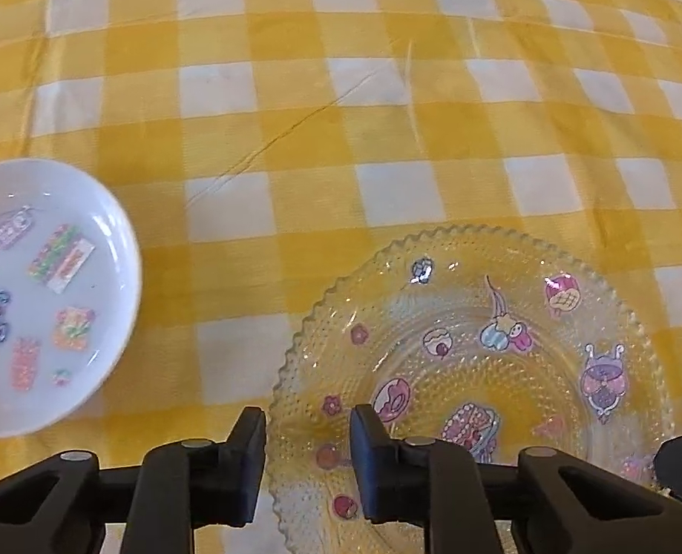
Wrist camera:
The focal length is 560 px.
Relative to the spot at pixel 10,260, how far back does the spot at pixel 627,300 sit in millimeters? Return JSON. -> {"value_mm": 40}
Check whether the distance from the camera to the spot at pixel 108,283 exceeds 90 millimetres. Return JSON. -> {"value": true}
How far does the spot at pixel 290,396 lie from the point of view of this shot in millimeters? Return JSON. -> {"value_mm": 165}
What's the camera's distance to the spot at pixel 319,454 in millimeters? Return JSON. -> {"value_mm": 159}
